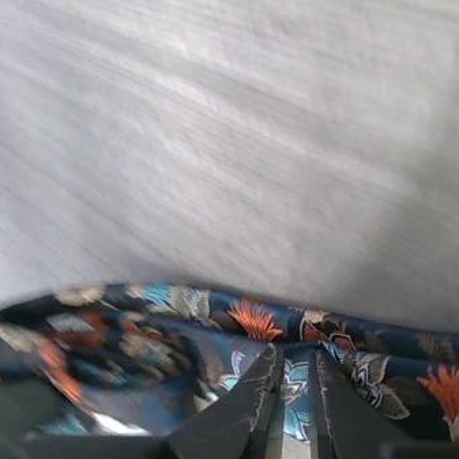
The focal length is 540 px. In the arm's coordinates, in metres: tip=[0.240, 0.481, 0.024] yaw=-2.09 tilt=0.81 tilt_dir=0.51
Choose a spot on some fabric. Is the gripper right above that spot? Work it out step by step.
Fabric: at (140, 354)
Going straight down, the gripper lands at: (294, 363)
Error right in the image ≈ -0.060 m
Error up in the image ≈ -0.017 m
Image right, in the arm's axes = (cos(yaw), sin(yaw)) = (cos(-2.09), sin(-2.09)) = (-0.496, -0.868)
Image up, in the arm's axes = (-sin(yaw), cos(yaw)) = (0.868, -0.496)
Move = error right × image right + error up × image up = -0.060 × (-0.496, -0.868) + (-0.017) × (0.868, -0.496) = (0.015, 0.061) m
New position = tip + move = (0.240, 0.481) + (0.015, 0.061) = (0.255, 0.542) m
Length of the move = √(0.015² + 0.061²) = 0.063 m
Lined up (within 0.02 m)? 0.063 ≥ 0.02, so no
